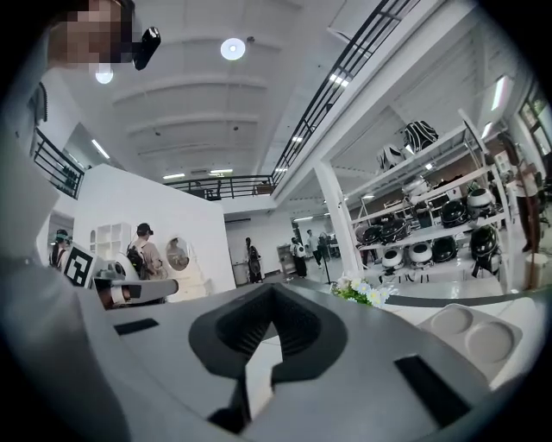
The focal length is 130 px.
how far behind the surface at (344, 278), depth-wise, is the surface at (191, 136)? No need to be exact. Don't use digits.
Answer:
Four hundred thirty-four centimetres
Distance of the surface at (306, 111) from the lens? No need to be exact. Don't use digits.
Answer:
Two hundred forty-three centimetres
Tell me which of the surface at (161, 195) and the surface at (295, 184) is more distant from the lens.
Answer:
The surface at (295, 184)
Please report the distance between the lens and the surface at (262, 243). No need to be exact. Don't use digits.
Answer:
Five hundred thirty-seven centimetres
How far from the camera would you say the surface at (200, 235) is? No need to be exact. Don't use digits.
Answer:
Two hundred twenty-two centimetres
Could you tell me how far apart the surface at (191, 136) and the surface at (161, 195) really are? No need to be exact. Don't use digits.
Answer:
Four hundred forty-three centimetres
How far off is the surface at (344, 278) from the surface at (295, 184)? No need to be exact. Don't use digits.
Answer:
Two hundred ninety-eight centimetres
